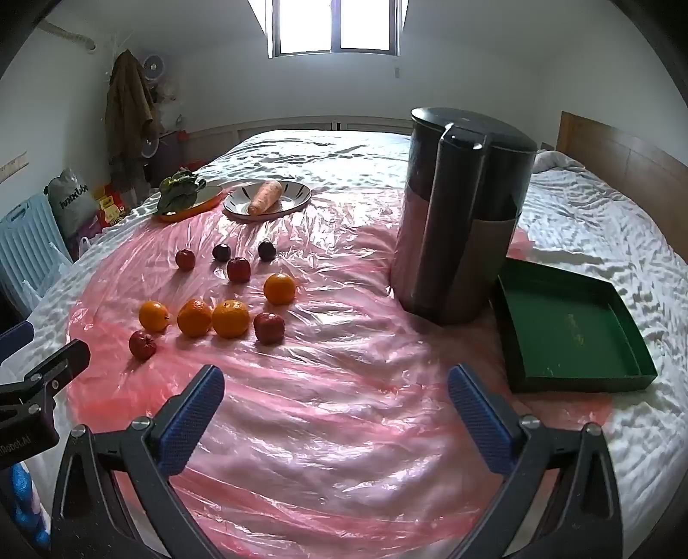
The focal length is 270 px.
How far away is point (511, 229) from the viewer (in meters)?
0.221

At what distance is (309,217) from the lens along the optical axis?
0.450 meters

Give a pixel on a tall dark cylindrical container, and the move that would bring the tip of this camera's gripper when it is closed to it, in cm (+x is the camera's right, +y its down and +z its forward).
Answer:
(456,224), offset (7.9, -7.9, 3.3)

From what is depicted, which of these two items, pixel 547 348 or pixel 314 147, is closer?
pixel 547 348

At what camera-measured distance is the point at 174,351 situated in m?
0.241

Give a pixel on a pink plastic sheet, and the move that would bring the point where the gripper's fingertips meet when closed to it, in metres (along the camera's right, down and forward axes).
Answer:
(327, 422), offset (-0.008, 0.066, 0.056)

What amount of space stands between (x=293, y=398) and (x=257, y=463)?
2.50 inches

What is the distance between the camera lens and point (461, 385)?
0.312 ft

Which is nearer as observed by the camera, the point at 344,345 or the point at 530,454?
the point at 530,454

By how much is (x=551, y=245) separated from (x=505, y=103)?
1788 mm

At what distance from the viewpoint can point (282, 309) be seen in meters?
0.295

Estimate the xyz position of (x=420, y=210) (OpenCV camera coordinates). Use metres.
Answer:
(0.081, -0.075, 0.240)

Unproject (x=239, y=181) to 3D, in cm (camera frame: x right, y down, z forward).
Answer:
(-25.6, -28.0, 62.1)

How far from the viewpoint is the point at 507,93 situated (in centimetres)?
126.3

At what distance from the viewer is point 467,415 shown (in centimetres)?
8.5

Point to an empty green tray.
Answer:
[568,329]

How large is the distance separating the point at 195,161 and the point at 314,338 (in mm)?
2324

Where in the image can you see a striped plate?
[297, 196]

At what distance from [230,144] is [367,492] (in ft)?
7.584

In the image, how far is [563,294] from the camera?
0.317 metres
